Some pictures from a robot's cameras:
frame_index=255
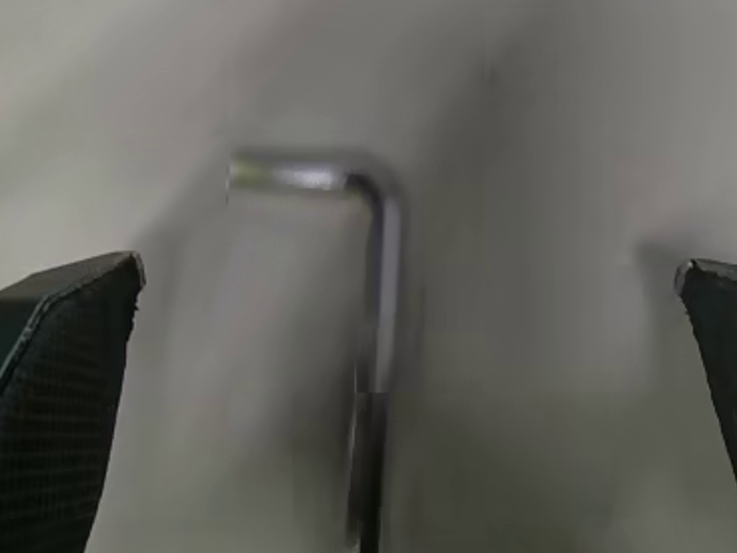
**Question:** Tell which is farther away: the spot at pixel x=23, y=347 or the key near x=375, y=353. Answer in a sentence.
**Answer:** Comparing how far the spot at pixel x=23, y=347 and the key near x=375, y=353 are from the camera, the farther is the key near x=375, y=353.

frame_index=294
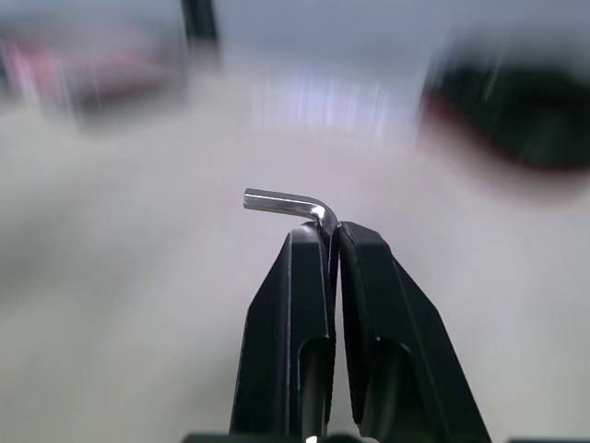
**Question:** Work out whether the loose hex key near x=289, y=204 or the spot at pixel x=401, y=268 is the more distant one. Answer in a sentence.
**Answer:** As for the loose hex key near x=289, y=204 and the spot at pixel x=401, y=268, the farther away is the loose hex key near x=289, y=204.

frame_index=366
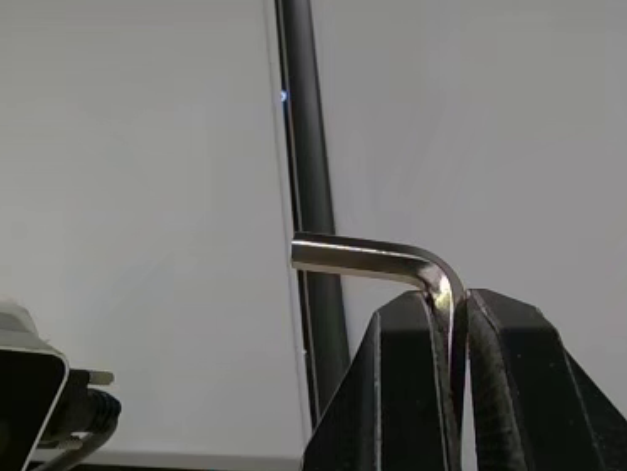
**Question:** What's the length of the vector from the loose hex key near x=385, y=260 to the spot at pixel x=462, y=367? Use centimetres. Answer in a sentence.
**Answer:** The 3D distance between the loose hex key near x=385, y=260 and the spot at pixel x=462, y=367 comes to 2.1 centimetres.

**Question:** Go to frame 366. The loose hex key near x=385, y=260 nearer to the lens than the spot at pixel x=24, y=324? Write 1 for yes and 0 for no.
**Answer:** 1

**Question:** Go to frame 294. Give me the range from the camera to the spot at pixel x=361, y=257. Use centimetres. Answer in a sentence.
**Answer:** The spot at pixel x=361, y=257 appears at a camera distance of 7.3 centimetres.

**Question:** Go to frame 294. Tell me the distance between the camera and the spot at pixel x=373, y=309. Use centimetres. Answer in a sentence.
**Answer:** The scene depth at the spot at pixel x=373, y=309 is 6.3 centimetres.

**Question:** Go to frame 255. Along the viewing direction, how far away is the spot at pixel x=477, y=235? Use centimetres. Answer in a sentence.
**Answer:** The z-distance from the camera to the spot at pixel x=477, y=235 is 11.7 centimetres.

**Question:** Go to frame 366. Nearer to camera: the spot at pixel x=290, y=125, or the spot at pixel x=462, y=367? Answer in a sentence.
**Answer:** Of the spot at pixel x=462, y=367 and the spot at pixel x=290, y=125, the one nearer the lens is the spot at pixel x=462, y=367.

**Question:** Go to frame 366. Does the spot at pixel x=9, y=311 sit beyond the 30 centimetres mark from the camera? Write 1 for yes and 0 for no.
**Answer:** 0

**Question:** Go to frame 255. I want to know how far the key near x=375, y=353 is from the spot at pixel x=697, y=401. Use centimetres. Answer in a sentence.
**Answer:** The vector from the key near x=375, y=353 to the spot at pixel x=697, y=401 has a length of 4.4 centimetres.

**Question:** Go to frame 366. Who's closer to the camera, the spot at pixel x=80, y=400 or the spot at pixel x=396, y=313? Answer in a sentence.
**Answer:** Out of the spot at pixel x=80, y=400 and the spot at pixel x=396, y=313, closest to the camera is the spot at pixel x=396, y=313.

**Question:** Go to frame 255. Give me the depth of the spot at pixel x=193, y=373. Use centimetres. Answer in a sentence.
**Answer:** The distance between the lens and the spot at pixel x=193, y=373 is 11.6 centimetres.

